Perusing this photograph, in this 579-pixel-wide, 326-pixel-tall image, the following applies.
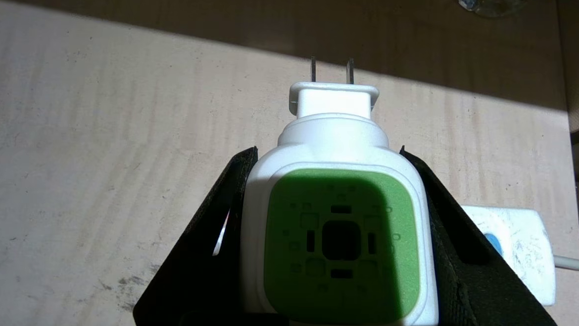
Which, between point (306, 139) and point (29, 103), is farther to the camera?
point (29, 103)

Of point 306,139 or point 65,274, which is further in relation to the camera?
point 65,274

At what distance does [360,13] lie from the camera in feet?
0.798

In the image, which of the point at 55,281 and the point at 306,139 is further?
the point at 55,281

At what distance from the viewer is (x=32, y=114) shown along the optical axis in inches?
7.78

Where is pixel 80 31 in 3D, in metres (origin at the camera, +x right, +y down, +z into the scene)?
(-0.137, -0.086, 0.217)

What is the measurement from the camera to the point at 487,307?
0.067m

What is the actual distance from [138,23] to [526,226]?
0.271 meters

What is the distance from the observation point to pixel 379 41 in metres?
0.237

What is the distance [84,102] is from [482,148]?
261 mm

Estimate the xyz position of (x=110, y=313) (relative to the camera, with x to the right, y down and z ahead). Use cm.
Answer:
(-9.5, 8.0, 17.0)

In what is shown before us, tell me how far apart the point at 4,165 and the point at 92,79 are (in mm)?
69

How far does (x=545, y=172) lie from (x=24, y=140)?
33.2cm

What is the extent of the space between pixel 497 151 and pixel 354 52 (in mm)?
121

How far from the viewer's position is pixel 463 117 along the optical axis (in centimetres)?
22.3

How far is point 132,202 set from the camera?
18.7 centimetres

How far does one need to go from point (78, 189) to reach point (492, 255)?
0.666 ft

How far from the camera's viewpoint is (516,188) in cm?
21.0

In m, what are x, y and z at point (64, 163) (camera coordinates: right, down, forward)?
(-0.130, 0.000, 0.190)

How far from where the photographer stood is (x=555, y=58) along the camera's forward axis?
244 mm

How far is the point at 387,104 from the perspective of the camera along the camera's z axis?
0.222 meters
